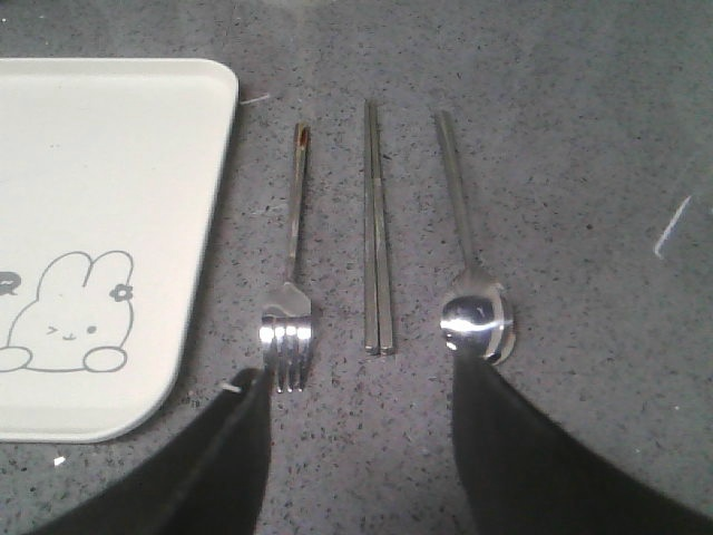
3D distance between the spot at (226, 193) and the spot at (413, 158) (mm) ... 118
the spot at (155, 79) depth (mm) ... 391
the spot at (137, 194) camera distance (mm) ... 328
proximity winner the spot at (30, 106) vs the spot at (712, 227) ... spot at (712, 227)
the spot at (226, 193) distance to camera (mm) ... 331
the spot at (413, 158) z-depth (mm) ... 346
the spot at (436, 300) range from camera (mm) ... 284
